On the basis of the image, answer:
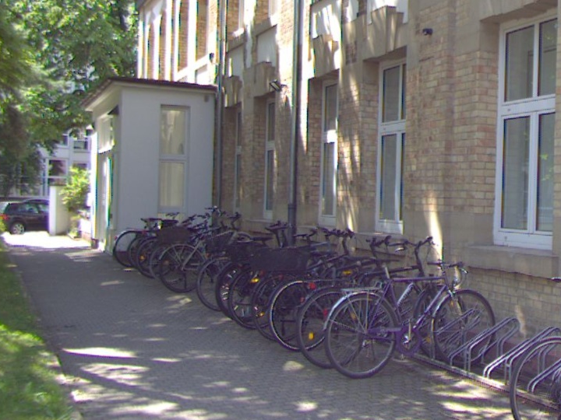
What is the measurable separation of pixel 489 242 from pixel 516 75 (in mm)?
1857

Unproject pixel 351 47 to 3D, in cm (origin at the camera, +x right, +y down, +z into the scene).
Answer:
(101, -219, 1065)

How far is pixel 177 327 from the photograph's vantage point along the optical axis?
355 inches

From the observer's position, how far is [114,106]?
17259mm

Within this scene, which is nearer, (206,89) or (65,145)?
(206,89)

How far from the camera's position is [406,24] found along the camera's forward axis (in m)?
9.18

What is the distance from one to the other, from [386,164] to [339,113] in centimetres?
102

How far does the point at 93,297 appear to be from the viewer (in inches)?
455

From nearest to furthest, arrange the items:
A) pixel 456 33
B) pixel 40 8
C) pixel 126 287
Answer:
pixel 456 33 → pixel 126 287 → pixel 40 8

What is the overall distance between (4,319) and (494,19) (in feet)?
19.1

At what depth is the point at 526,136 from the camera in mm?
7307

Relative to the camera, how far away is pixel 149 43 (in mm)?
26420

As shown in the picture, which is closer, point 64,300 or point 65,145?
point 64,300

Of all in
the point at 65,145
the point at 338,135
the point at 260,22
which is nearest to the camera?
the point at 338,135

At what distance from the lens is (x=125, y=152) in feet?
56.3

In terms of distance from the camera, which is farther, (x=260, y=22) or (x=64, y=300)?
(x=260, y=22)

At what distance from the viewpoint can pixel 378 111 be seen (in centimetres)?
1058

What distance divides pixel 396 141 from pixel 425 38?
1776mm

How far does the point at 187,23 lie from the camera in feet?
66.5

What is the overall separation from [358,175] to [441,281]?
3.92m

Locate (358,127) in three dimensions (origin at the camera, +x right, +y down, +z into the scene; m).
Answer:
(1.08, -1.09, 10.60)

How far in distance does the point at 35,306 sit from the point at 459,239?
5.77 meters

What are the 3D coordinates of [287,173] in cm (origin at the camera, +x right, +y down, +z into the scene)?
(15, -58, 1276)
